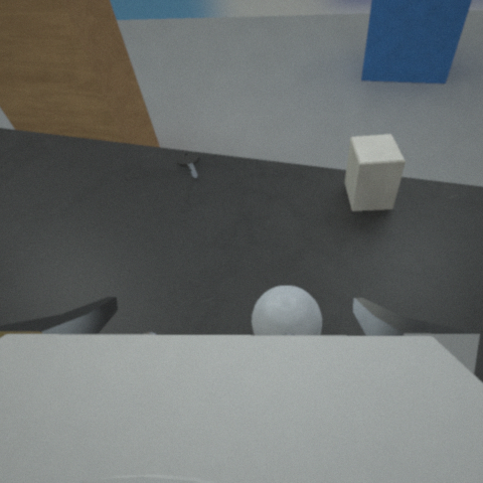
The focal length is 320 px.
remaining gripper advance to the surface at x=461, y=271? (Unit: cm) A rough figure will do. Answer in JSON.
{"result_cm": 11}
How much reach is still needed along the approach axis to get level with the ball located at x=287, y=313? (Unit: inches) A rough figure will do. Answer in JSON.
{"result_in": 2}
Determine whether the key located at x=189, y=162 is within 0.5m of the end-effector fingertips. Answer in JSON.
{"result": true}
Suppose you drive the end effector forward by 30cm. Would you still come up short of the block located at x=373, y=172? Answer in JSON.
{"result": false}
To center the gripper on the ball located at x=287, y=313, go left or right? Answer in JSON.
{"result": "right"}
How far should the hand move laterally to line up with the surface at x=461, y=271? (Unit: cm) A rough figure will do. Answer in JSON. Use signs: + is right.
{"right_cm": 16}
